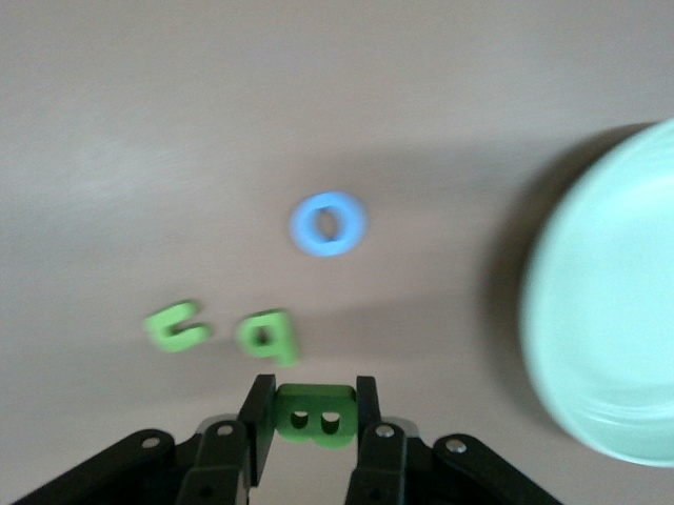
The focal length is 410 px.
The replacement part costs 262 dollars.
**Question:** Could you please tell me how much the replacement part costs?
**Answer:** The replacement part costs 262 dollars.

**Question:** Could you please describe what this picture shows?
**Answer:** A black robotic gripper holds a green letter piece above a pale surface, where two more green letters, a blue ring-shaped letter and a round mint-coloured dish can be seen.

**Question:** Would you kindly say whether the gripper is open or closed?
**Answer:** The gripper is partly open, with its fingers closed around an object.

**Question:** Looking at this photo, what's the depth of the point at (55, 234)?
**Answer:** 0.206 meters

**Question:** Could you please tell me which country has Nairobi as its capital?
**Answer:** Nairobi is the capital of Kenya.

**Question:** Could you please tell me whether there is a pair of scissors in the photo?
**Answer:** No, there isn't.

**Question:** Does the green letter @ (313, 416) lie farther from the camera than the point at (300, 134)? (yes/no)
**Answer:** no

**Question:** Tell me the distance from the viewpoint to the point at (218, 355).
**Answer:** 0.226 meters

